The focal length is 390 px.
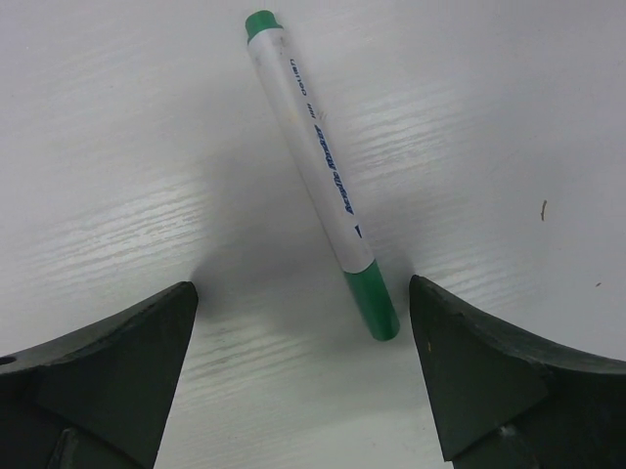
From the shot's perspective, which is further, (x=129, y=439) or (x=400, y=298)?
(x=400, y=298)

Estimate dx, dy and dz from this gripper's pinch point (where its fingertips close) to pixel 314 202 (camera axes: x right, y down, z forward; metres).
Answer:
(0.005, -0.032, -0.008)

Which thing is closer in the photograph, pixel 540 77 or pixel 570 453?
pixel 570 453

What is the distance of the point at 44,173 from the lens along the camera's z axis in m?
0.137

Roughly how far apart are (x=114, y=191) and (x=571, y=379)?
0.143m

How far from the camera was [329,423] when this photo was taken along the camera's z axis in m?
0.164

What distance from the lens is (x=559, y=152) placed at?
140 millimetres

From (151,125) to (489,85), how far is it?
119 mm

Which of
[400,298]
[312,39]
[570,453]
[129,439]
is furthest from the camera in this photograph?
[400,298]

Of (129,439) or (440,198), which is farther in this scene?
(440,198)

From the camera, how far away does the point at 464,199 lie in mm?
143

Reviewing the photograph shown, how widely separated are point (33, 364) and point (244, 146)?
9.1cm

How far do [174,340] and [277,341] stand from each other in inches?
1.69

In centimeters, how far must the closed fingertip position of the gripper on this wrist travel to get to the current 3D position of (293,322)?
1.5

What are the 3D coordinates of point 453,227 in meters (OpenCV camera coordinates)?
(0.052, -0.004, 0.146)

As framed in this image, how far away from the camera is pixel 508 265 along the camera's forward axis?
0.150 m

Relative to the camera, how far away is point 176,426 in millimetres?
162

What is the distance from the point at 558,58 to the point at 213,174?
0.128m

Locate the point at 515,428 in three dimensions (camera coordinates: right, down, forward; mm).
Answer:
(37, 35, 71)

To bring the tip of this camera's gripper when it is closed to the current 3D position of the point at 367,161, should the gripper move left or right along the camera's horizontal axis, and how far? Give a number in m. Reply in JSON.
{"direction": "right", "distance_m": 0.024}

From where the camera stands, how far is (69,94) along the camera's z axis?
0.430 feet

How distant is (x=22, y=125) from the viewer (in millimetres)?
133

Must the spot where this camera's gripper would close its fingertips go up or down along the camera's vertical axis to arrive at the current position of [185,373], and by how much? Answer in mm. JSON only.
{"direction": "down", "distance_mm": 37}

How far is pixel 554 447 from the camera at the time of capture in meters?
0.064

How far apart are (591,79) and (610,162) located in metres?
0.031

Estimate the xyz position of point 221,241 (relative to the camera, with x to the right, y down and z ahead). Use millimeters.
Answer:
(-35, 2, 145)

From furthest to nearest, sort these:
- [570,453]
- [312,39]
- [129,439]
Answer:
[312,39], [129,439], [570,453]
